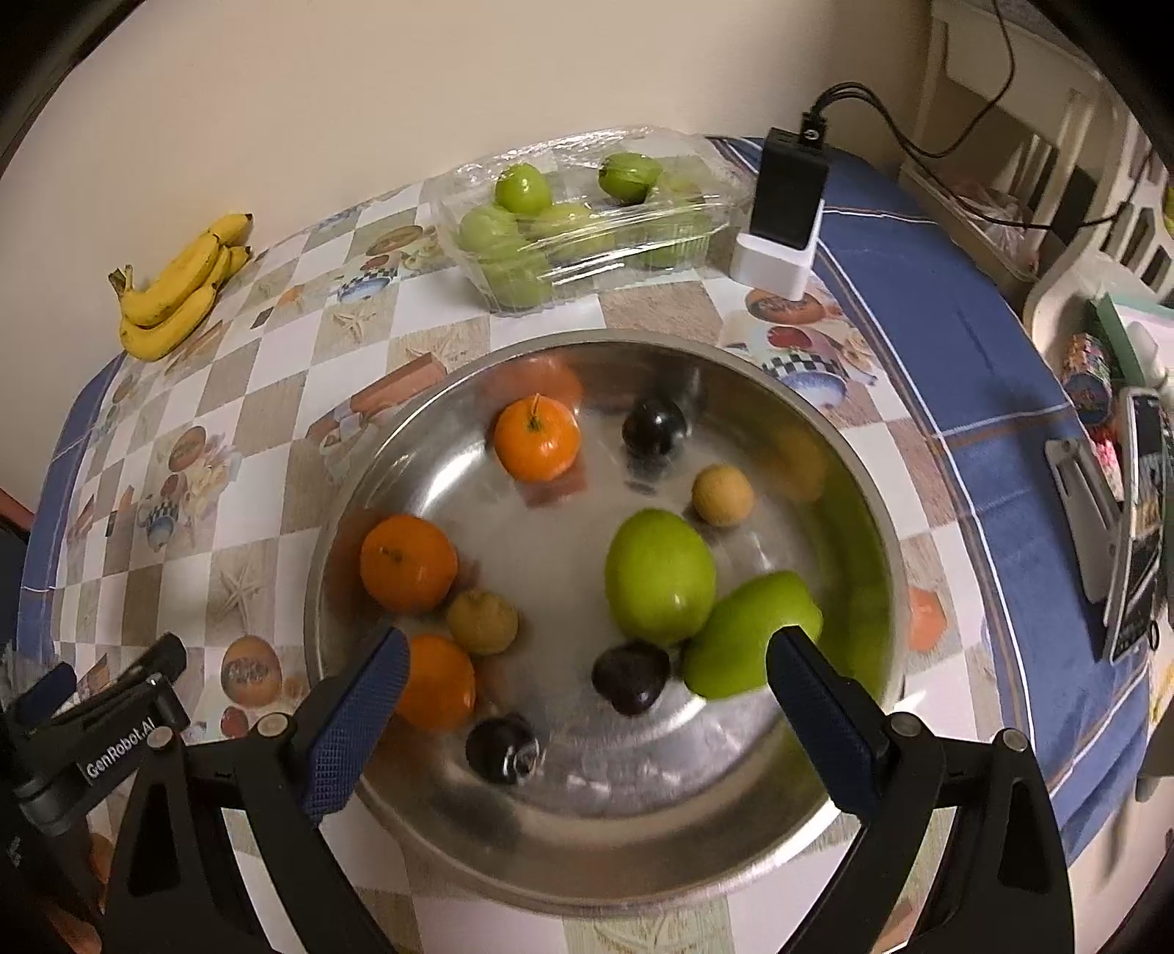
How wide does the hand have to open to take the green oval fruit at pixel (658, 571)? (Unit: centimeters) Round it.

roughly 4 centimeters

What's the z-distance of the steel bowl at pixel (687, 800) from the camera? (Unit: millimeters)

142 millimeters from the camera.

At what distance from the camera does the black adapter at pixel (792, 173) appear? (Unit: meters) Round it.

The camera is 0.17 meters from the black adapter at pixel (792, 173).

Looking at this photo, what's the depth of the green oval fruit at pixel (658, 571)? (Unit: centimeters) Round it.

About 15 centimeters from the camera.

